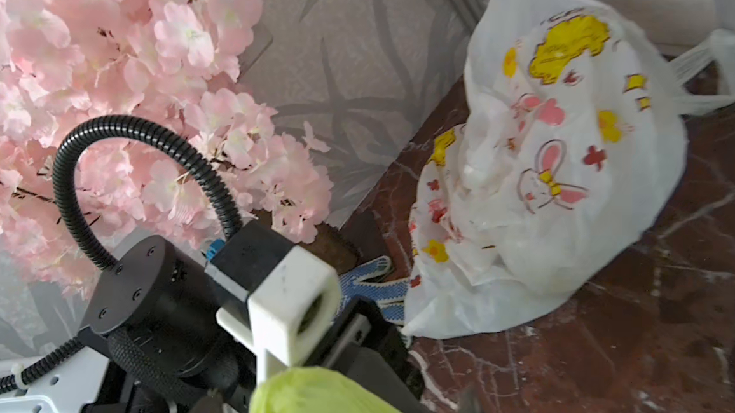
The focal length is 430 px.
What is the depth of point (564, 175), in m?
0.397
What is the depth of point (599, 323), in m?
0.421
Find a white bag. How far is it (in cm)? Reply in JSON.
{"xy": [595, 198], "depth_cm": 36.9}
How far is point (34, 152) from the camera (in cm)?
44.8
